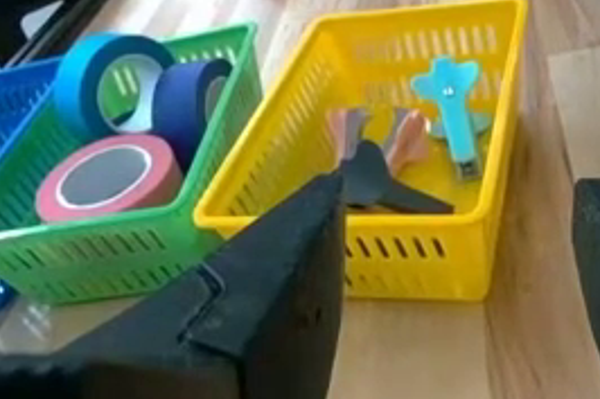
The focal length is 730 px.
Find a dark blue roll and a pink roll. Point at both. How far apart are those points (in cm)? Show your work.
Dark blue roll: pixel (190, 86), depth: about 35.7 cm
Pink roll: pixel (118, 176), depth: about 32.7 cm
Gap across the image: about 4.7 cm
Depth gap = 35.7 - 32.7 = 3.0 cm
Total distance = sqrt(gap across the image^2 + depth gap^2) = sqrt(4.7^2 + 3.0^2) = 5.6 cm
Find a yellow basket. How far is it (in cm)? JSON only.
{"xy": [420, 258], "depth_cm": 26.9}
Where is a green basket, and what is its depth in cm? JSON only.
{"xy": [104, 258], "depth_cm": 30.2}
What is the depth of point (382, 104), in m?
0.399
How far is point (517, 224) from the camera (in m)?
0.313
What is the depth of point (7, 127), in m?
0.447
